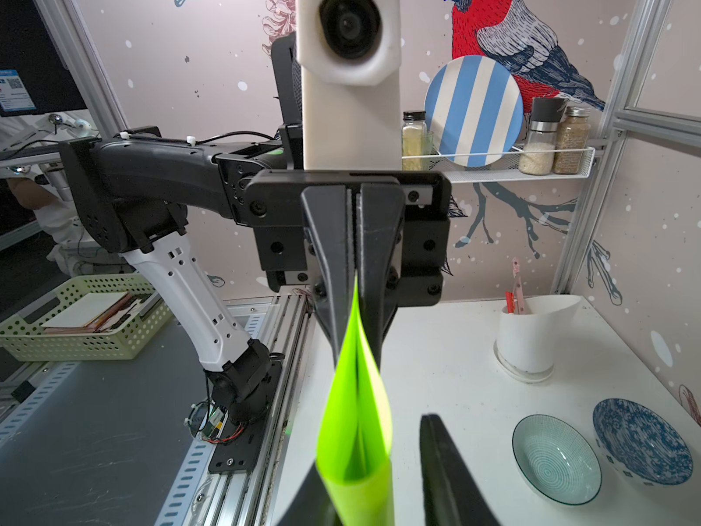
How far apart are the jaw tips and the paper at x=356, y=428?

roughly 1.3 inches

